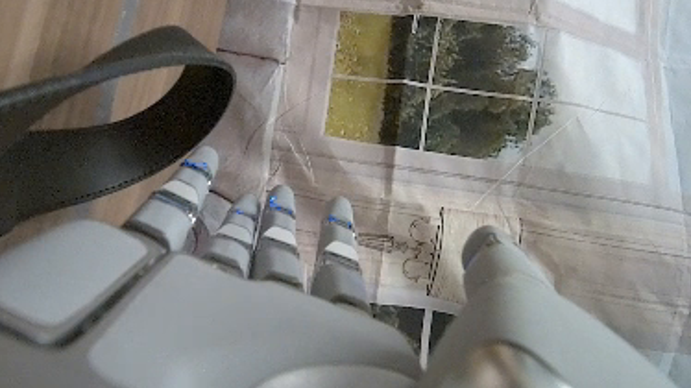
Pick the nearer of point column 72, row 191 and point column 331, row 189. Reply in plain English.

The closer one is point column 72, row 191.

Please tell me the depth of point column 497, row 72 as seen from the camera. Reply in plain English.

It's 53.0 centimetres away.

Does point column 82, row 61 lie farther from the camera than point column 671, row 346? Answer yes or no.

No.

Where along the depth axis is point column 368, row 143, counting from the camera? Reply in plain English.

That's 52.3 centimetres.

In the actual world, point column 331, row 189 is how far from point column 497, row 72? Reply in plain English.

They're about 24.4 centimetres apart.

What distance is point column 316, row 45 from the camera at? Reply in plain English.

Estimated at 52.8 centimetres.

